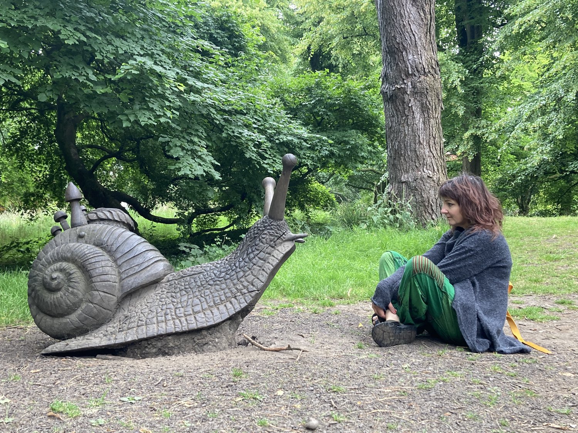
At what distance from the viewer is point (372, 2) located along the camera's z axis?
14.7 metres

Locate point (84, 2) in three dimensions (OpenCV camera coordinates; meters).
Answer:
(-2.80, -2.94, 6.25)

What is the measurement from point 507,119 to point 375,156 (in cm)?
454

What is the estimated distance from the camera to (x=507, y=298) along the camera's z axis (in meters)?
3.54

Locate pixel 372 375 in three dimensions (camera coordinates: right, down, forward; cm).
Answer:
(52, 100, 288)

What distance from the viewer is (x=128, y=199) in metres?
10.1

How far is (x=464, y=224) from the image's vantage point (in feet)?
11.8

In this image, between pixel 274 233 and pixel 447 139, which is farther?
pixel 447 139

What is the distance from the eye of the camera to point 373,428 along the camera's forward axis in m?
2.19

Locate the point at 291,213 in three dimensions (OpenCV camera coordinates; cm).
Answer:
(7, -8, 1130)

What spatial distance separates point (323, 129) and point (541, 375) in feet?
30.2

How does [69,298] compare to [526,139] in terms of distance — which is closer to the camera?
[69,298]

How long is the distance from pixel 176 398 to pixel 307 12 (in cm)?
1896

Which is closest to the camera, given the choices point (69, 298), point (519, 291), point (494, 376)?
point (494, 376)

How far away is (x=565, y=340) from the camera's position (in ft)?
12.8

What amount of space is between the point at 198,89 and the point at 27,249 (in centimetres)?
485

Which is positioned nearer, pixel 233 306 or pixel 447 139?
pixel 233 306

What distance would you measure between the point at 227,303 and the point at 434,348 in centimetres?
163

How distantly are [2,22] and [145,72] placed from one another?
178 centimetres

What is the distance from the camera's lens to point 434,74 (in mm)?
8734

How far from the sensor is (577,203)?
2102 cm

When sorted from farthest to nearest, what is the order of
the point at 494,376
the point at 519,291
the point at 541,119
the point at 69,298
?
the point at 541,119 → the point at 519,291 → the point at 69,298 → the point at 494,376

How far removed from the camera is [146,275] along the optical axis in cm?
362
